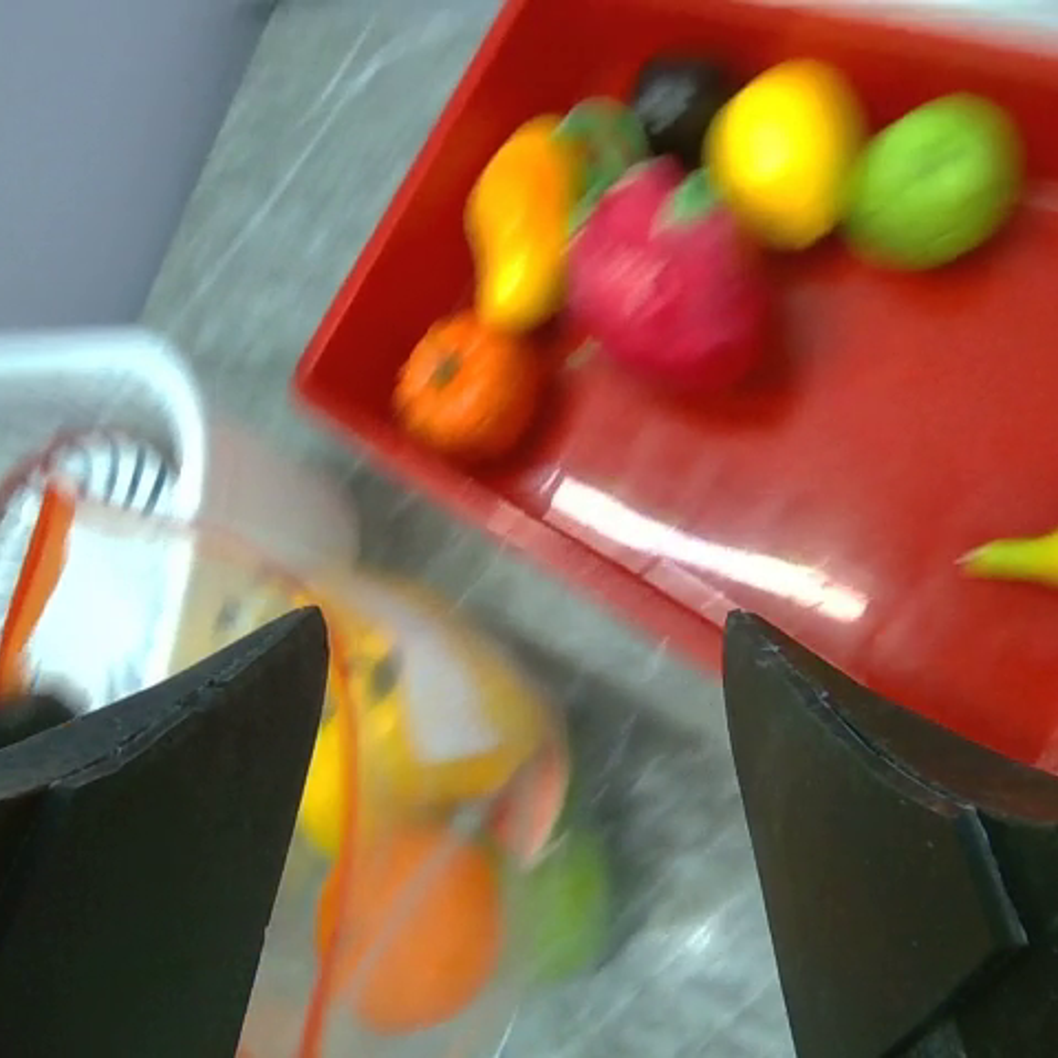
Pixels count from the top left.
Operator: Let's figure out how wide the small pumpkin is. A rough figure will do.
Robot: ~8 cm
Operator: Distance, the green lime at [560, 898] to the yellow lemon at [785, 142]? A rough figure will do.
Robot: ~37 cm
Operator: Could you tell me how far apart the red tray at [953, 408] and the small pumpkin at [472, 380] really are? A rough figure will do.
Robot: ~24 cm
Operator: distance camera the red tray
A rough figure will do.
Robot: ~40 cm
